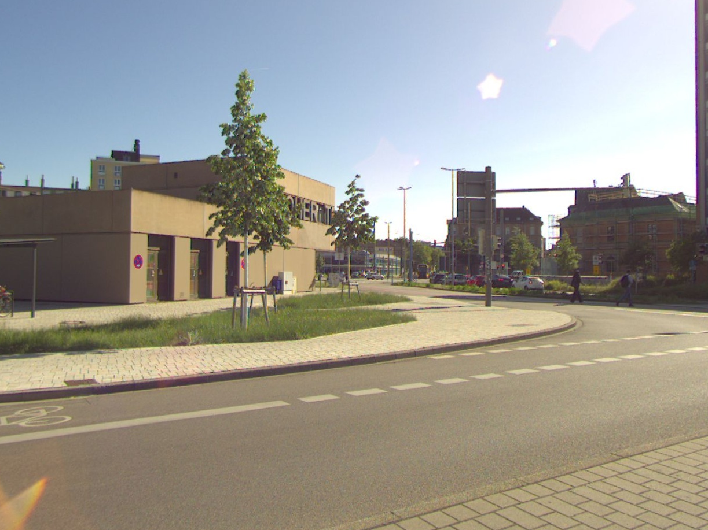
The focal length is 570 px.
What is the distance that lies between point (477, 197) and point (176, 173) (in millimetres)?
17191

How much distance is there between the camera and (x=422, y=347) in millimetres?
10549

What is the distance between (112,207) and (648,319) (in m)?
19.7

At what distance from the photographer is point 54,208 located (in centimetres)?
2386

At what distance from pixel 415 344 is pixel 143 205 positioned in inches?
656

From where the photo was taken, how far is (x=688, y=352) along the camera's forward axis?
10336mm

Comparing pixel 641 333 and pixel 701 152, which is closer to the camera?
pixel 641 333

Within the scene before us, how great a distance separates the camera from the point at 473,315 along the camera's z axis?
17763 mm

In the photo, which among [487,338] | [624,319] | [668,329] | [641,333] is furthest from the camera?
[624,319]

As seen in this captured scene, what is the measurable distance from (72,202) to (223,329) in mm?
15383

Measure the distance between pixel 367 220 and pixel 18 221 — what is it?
52.2ft

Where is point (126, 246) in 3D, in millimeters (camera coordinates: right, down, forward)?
(-9261, -728, 22556)

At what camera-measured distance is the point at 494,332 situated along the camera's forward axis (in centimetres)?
1262

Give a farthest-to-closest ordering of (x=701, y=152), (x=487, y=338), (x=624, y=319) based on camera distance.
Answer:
(x=701, y=152) > (x=624, y=319) > (x=487, y=338)

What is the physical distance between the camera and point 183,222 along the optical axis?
85.4 feet

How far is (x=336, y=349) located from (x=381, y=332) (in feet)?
10.1

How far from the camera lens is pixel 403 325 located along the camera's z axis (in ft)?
46.8

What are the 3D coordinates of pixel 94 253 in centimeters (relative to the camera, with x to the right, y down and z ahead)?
(-1092, -47, 2320)

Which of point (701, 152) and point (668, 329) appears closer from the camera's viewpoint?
point (668, 329)

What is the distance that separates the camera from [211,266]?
28.1 m

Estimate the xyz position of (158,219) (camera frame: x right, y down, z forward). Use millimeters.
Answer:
(-8544, -1906, 24210)

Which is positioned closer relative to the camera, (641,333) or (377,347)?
(377,347)

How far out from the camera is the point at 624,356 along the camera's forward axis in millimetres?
9798
